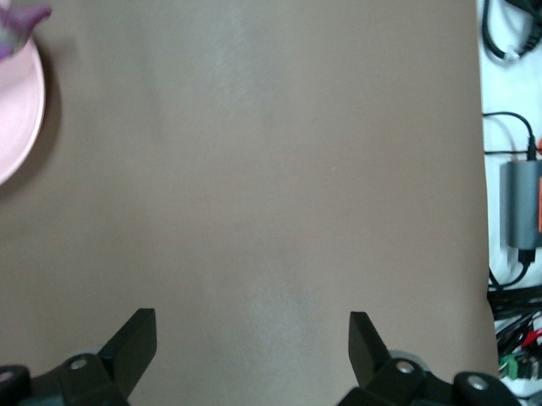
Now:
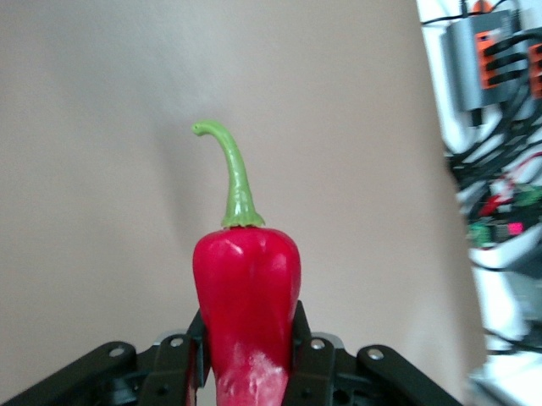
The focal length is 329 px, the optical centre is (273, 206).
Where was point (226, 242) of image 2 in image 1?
moved
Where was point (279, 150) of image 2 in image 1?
[322, 268]
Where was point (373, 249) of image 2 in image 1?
hidden
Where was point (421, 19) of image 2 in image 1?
[485, 149]
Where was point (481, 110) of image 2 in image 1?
[534, 251]
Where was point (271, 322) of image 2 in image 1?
moved
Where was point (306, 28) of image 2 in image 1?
[367, 155]
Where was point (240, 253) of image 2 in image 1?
out of view
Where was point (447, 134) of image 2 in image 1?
[493, 264]
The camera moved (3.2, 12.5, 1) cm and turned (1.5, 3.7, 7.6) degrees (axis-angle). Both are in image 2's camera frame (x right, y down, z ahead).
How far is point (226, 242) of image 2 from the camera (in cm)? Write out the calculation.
Match in image 1: it moved, so can't triangulate
Estimated depth ≈ 11.9 cm
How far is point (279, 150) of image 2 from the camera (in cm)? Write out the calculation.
Match in image 1: (322, 268)
Lens distortion: small
Corrected for the turn = (322, 268) rotated by (-1.5, -3.7, -7.6) degrees = (309, 271)
Disparity in y = 271 - 150 = 121 px
Pixels from centre = 271 - 206 = 65 px
Depth = (focal length · move down - pixels from centre · move ahead) / disparity = (329 · 12.5 - 65 · 1) / 121 = (4112.5 - 65) / 121 = 4047.5 / 121 = 33.5 cm
